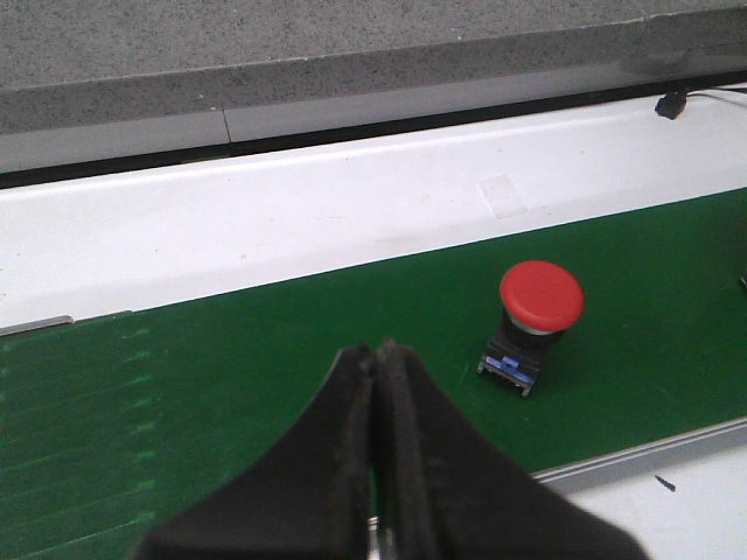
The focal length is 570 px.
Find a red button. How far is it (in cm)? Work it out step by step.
Location: (543, 296)
Edges: (505, 276), (581, 314)
Size in pixels = sqrt((581 - 505)**2 + (314 - 276)**2) = 85 px
Real size ~ 3.6 cm
Depth = focal length * real size / size in pixels = 570 * 3.6 / 85 = 24.1 cm
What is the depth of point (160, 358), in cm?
32.4
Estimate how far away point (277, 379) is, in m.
0.317
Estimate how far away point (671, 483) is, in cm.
35.2
